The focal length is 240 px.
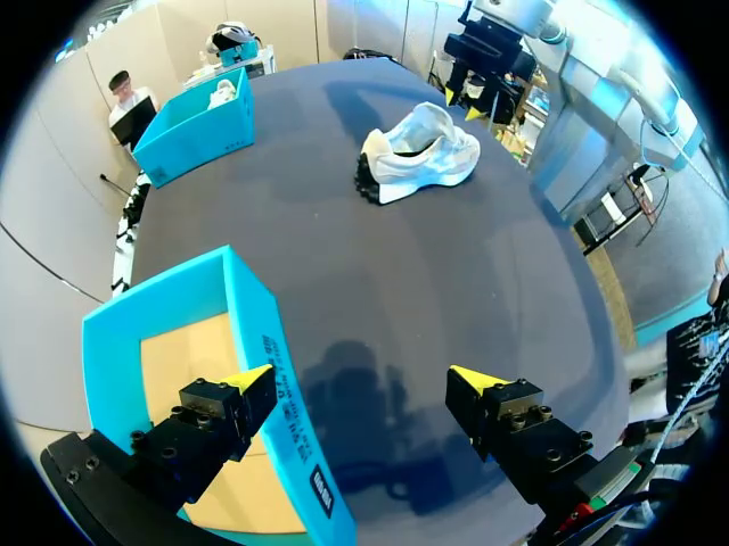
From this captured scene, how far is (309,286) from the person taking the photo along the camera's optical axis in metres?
0.341

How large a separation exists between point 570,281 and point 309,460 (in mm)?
539

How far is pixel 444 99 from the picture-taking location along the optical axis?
61.5 cm

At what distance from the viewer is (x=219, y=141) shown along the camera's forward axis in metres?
0.428

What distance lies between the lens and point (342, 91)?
0.606m

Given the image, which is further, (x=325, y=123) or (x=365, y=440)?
(x=325, y=123)

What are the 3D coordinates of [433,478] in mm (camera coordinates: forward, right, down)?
(234, 97, 273)

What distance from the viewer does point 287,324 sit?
31.7 cm

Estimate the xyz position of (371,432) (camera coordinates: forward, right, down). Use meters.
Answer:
(0.263, 0.012, 0.197)

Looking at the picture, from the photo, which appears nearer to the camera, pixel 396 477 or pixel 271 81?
pixel 396 477

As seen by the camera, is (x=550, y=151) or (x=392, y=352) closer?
(x=392, y=352)

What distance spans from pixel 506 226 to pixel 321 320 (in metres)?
0.375

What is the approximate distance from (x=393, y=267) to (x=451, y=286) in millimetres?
93

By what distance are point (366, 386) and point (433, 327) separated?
12.2 cm

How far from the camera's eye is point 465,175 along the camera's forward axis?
16.57 inches

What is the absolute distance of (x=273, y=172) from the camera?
436mm

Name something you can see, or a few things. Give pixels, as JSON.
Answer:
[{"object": "shoe", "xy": [416, 154]}]

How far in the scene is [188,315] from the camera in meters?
0.277
